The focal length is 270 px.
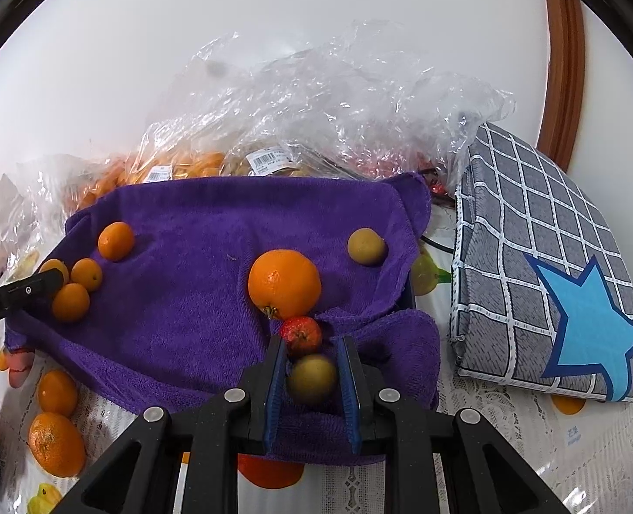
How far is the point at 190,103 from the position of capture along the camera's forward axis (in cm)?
31.3

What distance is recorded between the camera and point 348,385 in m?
0.08

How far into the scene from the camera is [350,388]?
81 millimetres

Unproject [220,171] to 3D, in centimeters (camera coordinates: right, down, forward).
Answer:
(-11.6, -10.5, 30.0)

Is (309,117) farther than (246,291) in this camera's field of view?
Yes

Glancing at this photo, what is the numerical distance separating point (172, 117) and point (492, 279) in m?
0.44

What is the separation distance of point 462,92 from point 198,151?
12.65 inches

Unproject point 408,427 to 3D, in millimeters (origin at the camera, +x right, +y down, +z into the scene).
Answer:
(25, 46, 59)

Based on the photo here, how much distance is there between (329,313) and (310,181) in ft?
0.45

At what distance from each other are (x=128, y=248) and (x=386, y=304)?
0.23 metres

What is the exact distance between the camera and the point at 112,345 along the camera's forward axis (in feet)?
0.46

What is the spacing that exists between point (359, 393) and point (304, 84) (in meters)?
0.34

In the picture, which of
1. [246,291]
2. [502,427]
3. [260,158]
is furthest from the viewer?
[260,158]

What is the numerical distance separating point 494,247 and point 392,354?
0.13 m

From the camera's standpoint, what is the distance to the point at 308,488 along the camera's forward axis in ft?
0.30

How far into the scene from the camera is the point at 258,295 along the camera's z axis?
0.482ft

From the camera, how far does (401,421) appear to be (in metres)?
0.06

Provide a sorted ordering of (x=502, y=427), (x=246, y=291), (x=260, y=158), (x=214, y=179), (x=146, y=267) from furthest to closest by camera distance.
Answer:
(x=260, y=158) > (x=214, y=179) > (x=146, y=267) > (x=246, y=291) > (x=502, y=427)

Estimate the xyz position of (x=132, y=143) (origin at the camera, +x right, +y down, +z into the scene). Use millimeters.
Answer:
(-332, -214, 373)

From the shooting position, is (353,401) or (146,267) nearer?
(353,401)

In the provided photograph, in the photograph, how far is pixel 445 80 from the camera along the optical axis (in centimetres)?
19.3

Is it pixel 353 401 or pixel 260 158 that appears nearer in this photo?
pixel 353 401

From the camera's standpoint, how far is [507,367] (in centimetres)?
11.1
